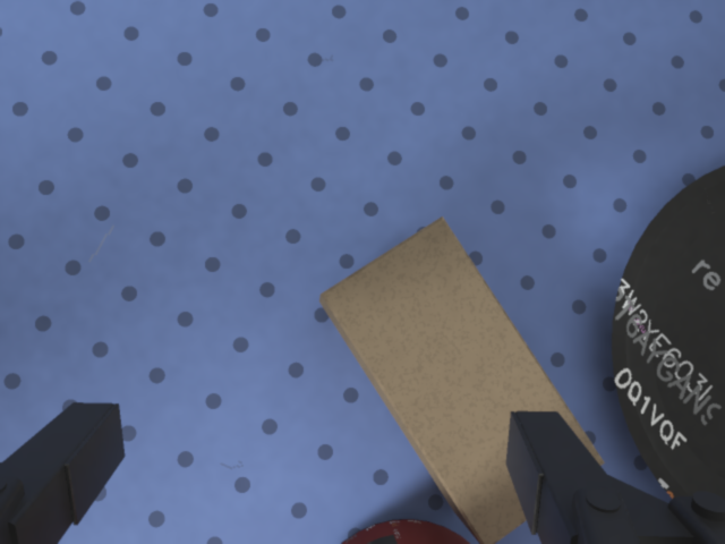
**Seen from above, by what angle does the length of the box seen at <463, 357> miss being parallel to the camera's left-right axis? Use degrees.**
57 deg

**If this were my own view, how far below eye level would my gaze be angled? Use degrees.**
82 deg

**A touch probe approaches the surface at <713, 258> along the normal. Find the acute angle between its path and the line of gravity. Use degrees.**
0 deg

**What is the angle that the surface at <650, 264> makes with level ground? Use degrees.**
31 deg

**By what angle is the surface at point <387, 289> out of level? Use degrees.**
0 deg

